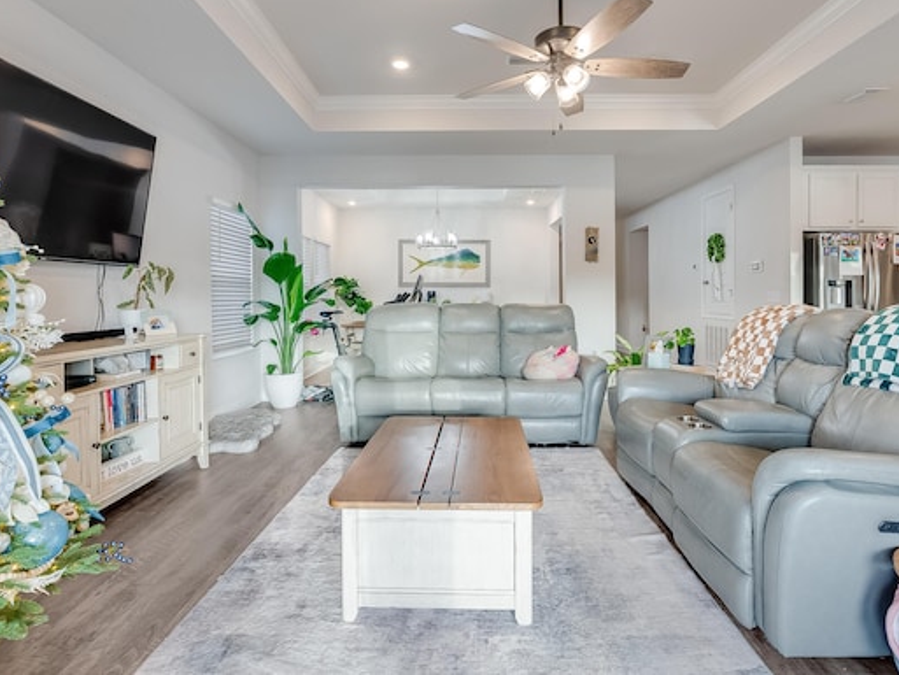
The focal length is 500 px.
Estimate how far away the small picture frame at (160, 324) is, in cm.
312.9
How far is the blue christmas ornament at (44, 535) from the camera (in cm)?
108.9
